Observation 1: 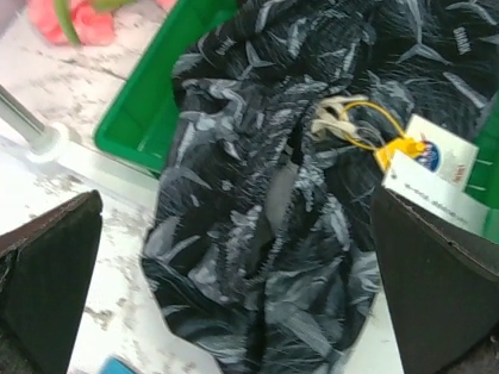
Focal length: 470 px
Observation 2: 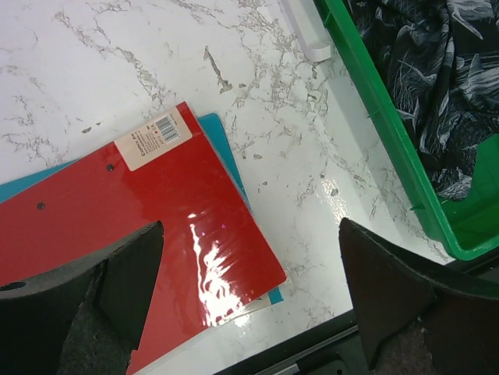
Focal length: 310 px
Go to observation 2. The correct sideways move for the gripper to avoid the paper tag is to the right.
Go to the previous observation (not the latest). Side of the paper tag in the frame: right.
